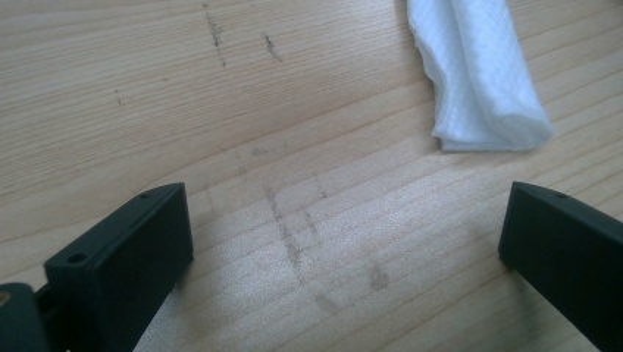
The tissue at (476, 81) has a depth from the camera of 11.2 cm.
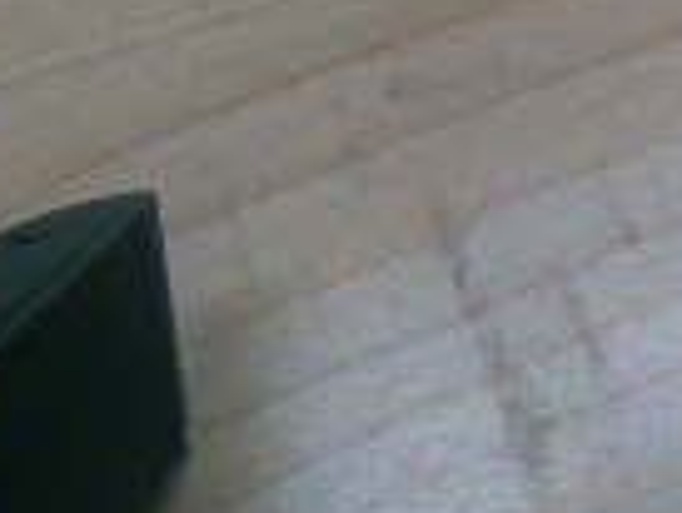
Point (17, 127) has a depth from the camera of 12.3 cm.
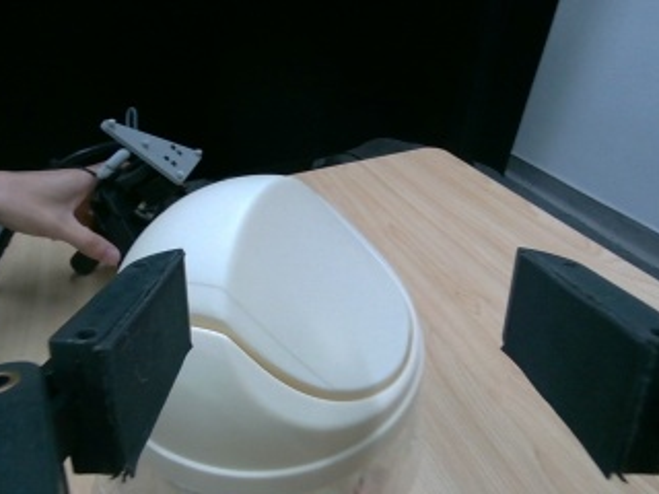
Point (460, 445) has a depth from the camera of 29.7 cm.
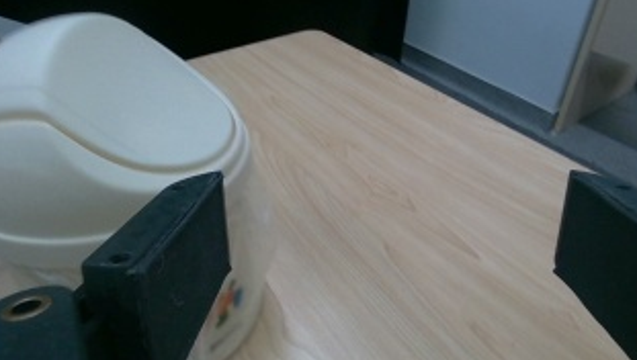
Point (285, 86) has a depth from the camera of 57.5 cm.
